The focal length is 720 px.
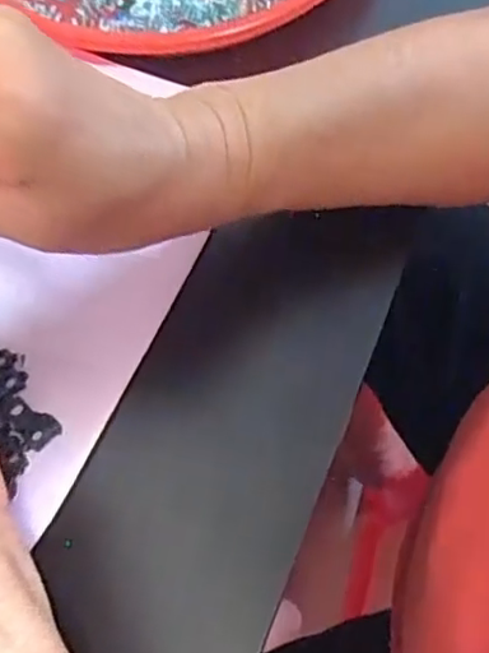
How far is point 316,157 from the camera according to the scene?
0.900ft

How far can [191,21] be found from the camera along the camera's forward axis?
0.38 metres

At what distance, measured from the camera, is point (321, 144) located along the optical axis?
272 mm

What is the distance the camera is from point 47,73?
212mm

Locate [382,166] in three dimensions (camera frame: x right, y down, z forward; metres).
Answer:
(0.058, -0.066, 0.288)

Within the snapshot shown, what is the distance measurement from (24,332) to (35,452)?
57 mm

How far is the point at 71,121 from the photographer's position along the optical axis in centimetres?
21.8

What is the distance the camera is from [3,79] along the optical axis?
20.6cm

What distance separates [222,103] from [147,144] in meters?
0.04

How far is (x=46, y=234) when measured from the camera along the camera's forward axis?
0.767 feet

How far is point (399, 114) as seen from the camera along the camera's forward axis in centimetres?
27.7

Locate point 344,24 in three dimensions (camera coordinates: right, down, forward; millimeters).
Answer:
(64, -188, 437)

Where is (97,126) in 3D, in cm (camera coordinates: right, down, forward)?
(-4.2, -6.0, 22.3)

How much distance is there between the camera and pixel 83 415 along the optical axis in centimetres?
31.1
